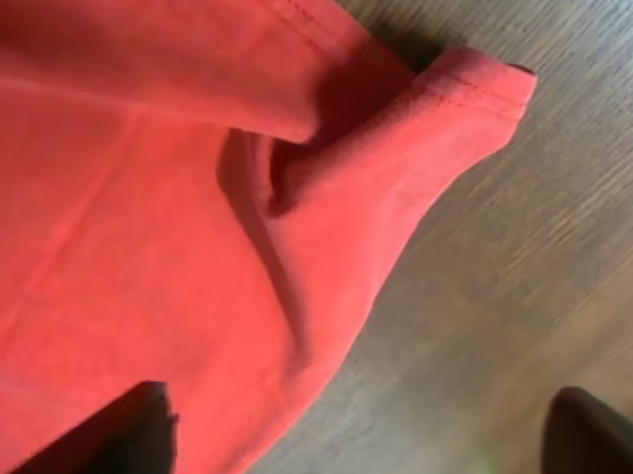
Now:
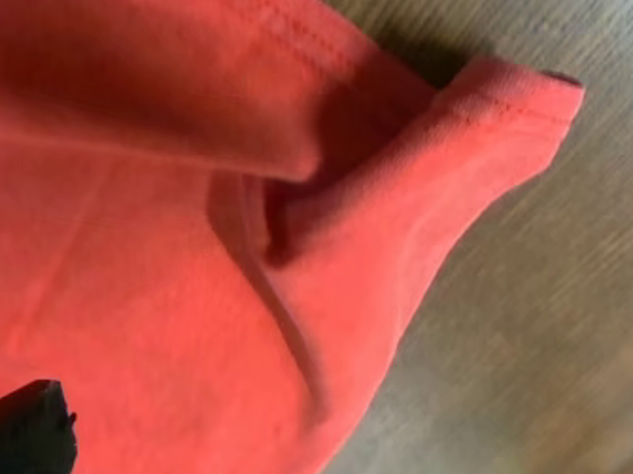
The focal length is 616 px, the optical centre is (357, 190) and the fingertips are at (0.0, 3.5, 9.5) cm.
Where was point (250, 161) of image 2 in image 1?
[259, 124]
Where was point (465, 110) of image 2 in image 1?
[439, 88]
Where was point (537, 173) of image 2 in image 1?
[499, 149]
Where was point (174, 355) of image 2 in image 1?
[177, 301]
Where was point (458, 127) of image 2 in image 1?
[433, 102]
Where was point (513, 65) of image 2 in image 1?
[480, 54]
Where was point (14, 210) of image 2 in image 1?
[50, 158]
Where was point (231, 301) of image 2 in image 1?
[230, 252]
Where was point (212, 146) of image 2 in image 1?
[228, 110]
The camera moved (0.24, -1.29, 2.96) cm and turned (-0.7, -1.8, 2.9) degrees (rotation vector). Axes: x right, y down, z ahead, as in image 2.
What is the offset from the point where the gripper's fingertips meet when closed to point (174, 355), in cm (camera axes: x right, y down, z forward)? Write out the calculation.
In image 1: (177, 301)
Lens distortion: small
With the camera's turn undone = (177, 301) rotated by (0.7, 1.8, -2.9) degrees = (204, 301)
Parallax in y = 301 - 355 = -54 px
Pixels from centre = 301 - 190 = 111 px
Depth = (focal length · move down - pixels from centre · move ahead) / parallax = (616 · (-1.29) - 111 · 2.96) / (-54) = (-794.64 - 328.56) / (-54) = -1123.2 / (-54) = 20.8 cm
Right of the camera = (x - centre x) · depth / focal length = (174 - 357) · 20.8 / 616 = -6.2 cm
Down from the camera = (y - centre y) · depth / focal length = (355 - 190) · 20.8 / 616 = 5.6 cm
From the fingertips = (right, down, depth) - fingertips = (-6.2, 5.6, 20.8) - (0.0, 3.5, 9.5) = (-6.2, 2.1, 11.3) cm
Between the fingers? no
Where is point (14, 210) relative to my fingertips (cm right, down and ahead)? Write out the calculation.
In image 1: (50, 158)
Lens distortion: small
With the camera's turn undone = (50, 158) rotated by (0.7, 1.8, -2.9) degrees = (72, 166)
Parallax in x = 72 - 14 = 58 px
Pixels from centre = 72 - 357 = -285 px
Depth = (focal length · move right - pixels from centre · move ahead) / parallax = (616 · 0.24 - (-285) · 2.96) / 58 = (147.84 - (-843.6)) / 58 = 991.44 / 58 = 17.1 cm
Right of the camera = (x - centre x) · depth / focal length = (14 - 357) · 17.1 / 616 = -9.5 cm
Down from the camera = (y - centre y) · depth / focal length = (210 - 190) · 17.1 / 616 = 0.6 cm
From the fingertips = (right, down, depth) - fingertips = (-9.5, 0.6, 17.1) - (0.0, 3.5, 9.5) = (-9.5, -2.9, 7.6) cm
Between the fingers? no
